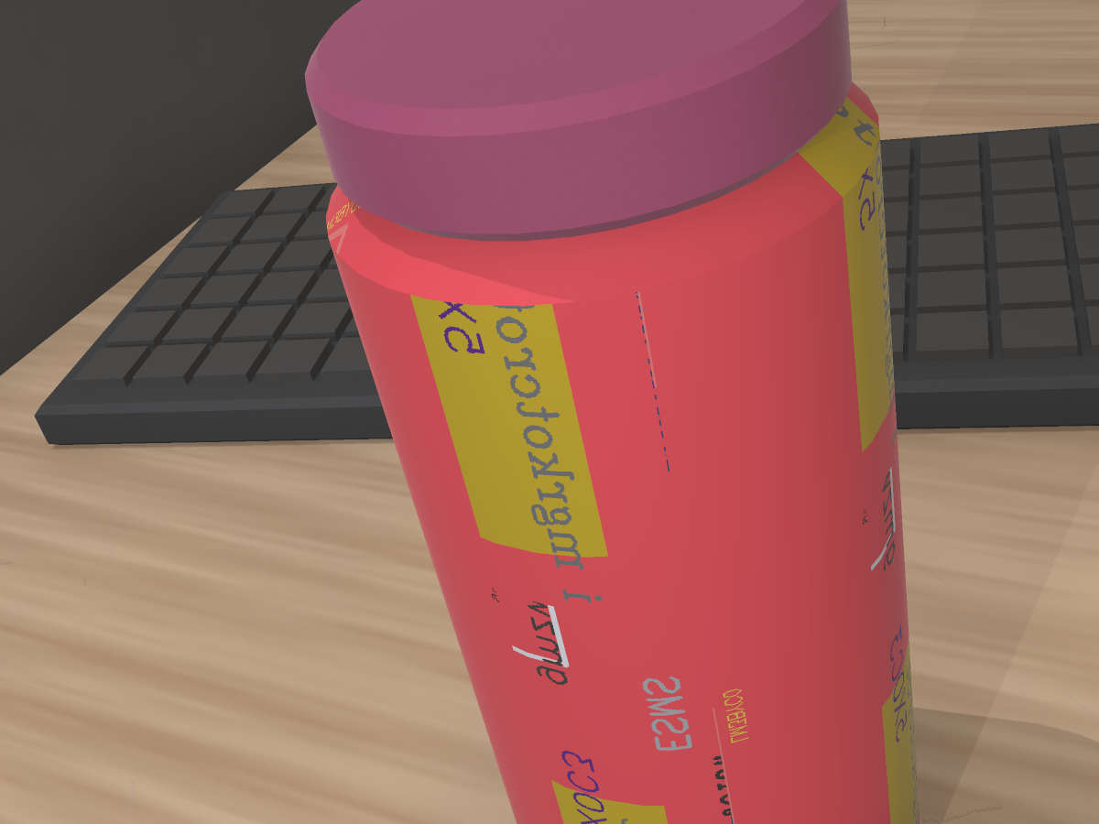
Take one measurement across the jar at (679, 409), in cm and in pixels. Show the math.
True size ≈ 6.3 cm
Edges: (389, 426), (894, 397)
Apparent size = √((894 − 389)² + (426 − 397)²) = 506 px
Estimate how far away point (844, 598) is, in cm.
17.5
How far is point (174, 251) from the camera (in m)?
0.45
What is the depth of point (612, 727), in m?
0.18
